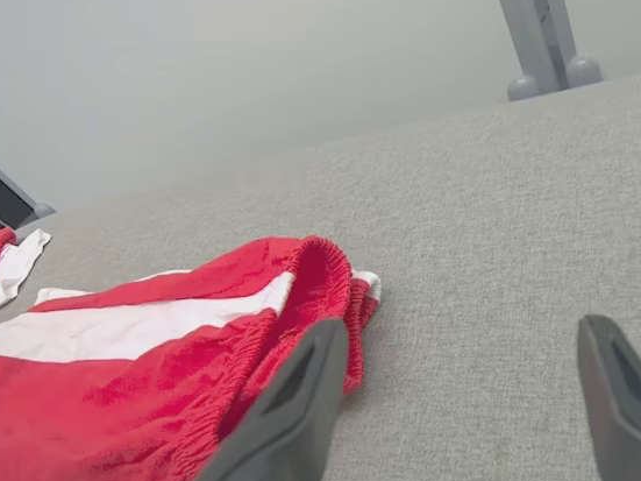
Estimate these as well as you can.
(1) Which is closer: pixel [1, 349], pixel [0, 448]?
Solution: pixel [0, 448]
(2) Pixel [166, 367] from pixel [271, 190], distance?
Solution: approximately 7.6 inches
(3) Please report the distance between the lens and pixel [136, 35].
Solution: approximately 33.2 inches
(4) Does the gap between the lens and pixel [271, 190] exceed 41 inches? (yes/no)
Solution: no
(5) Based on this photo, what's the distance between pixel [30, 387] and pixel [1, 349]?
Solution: approximately 2.3 inches
